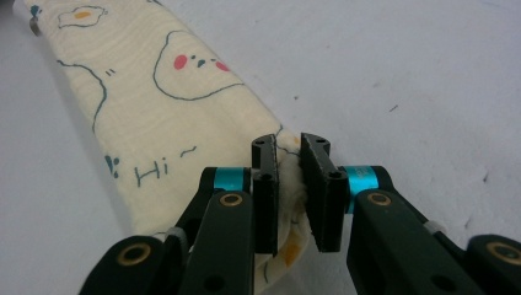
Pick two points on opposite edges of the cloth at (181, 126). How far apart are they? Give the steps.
Physical size ≈ 7.8 cm
Edges: (107, 162), (252, 93)
Apparent size = √((252 − 107)² + (162 − 93)²) = 161 px
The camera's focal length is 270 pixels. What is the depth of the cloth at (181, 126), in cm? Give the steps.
Depth = focal length × physical size / apparent size = 270 × 7.8 / 161 = 13.1 cm
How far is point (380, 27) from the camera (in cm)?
13.9
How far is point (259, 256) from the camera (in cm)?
8.4
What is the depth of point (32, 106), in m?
0.176
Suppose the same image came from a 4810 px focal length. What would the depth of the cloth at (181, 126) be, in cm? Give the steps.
Depth = focal length × physical size / apparent size = 4810 × 7.8 / 161 = 233.0 cm
